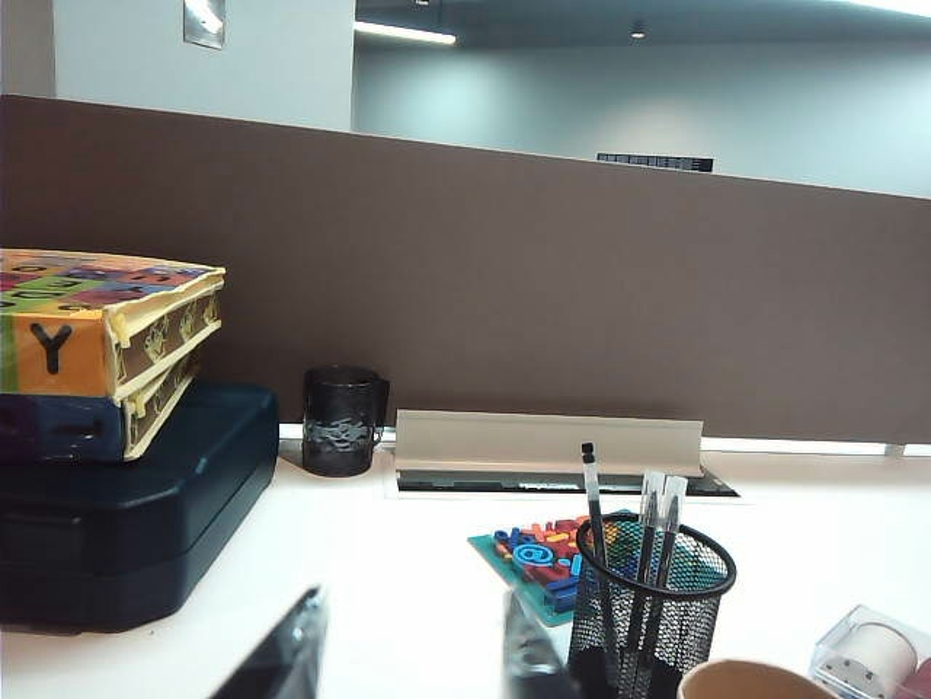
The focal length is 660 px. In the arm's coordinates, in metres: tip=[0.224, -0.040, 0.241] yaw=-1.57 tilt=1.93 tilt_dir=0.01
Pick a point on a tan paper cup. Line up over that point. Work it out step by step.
Tan paper cup: pixel (738, 676)
Where the gripper would land: below the image
Offset right in the image: about 0.133 m
Offset up in the image: about 0.187 m
Image right, in the arm's axes = (cos(yaw), sin(yaw)) = (cos(-1.57), sin(-1.57)) = (0.001, -1.000)
Image up, in the arm's axes = (-sin(yaw), cos(yaw)) = (1.000, 0.001)
Move = offset right * image right + offset up * image up = 0.133 * (0.001, -1.000) + 0.187 * (1.000, 0.001) = (0.187, -0.133) m
New position = tip + move = (0.224, -0.040) + (0.187, -0.133) = (0.411, -0.173) m
Length of the move = sqrt(0.187^2 + (-0.133)^2) = 0.229 m
Lined up to begin with (within 0.02 m)? 0.229 >= 0.02, so no
